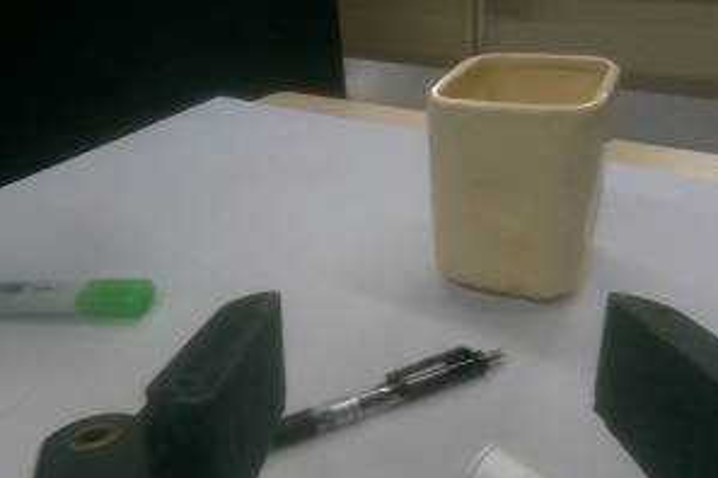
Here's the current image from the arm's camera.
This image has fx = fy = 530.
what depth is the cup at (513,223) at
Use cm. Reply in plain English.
Measured from the camera, the cup at (513,223) is 26.5 cm away.
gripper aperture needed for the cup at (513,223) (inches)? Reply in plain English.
In reality, the cup at (513,223) is 3.3 in wide.
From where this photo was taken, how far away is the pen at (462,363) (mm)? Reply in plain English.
Seen from the camera, the pen at (462,363) lies at a depth of 248 mm.
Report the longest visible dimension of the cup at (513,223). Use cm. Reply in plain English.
In real life, the cup at (513,223) is about 13.5 cm long.
